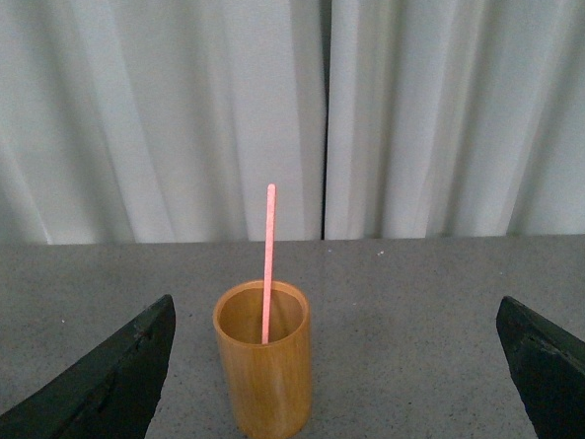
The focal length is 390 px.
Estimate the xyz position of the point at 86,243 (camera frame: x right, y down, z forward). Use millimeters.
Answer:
(-355, 41, 676)

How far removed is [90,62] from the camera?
1.697 ft

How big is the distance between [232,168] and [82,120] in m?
0.235

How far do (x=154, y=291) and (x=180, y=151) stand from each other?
0.207m

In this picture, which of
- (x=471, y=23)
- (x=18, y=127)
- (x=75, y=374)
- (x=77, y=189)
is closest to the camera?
(x=75, y=374)

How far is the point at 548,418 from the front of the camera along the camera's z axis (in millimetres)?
82

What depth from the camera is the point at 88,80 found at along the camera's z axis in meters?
0.551

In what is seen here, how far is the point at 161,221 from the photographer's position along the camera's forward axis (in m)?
0.642

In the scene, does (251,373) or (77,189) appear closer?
(251,373)

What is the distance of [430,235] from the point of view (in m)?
0.693

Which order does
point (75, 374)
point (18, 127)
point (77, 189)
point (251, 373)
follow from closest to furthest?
point (75, 374)
point (251, 373)
point (18, 127)
point (77, 189)

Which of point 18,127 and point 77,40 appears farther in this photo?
point 18,127

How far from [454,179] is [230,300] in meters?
0.485

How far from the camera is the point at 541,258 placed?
1.964ft

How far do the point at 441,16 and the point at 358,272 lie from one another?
0.359 meters

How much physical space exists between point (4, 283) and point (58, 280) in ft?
0.257

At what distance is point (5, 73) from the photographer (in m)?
0.522

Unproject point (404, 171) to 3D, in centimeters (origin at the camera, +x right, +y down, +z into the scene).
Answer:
(17.8, -7.6, 61.8)

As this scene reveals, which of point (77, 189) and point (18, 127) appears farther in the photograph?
point (77, 189)

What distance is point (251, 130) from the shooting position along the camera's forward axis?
56.6cm

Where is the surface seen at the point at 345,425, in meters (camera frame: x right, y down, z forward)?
(0.051, 0.199, 0.375)

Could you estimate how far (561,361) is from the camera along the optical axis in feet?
0.253

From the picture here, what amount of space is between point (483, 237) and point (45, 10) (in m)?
0.726
